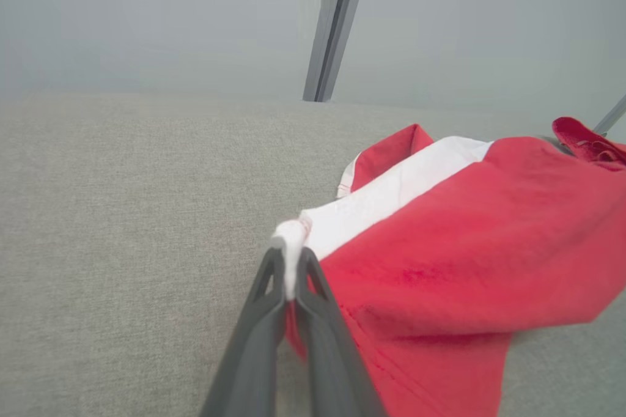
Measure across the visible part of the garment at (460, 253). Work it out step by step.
Actual size ~ 15.7 cm
Edge pixels: (355, 159), (541, 326)
Size in the image = sqrt((541 - 355)**2 + (326 - 159)**2) = 250 px
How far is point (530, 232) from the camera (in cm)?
15.5
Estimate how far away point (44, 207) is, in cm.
18.1
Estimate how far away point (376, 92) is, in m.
0.677
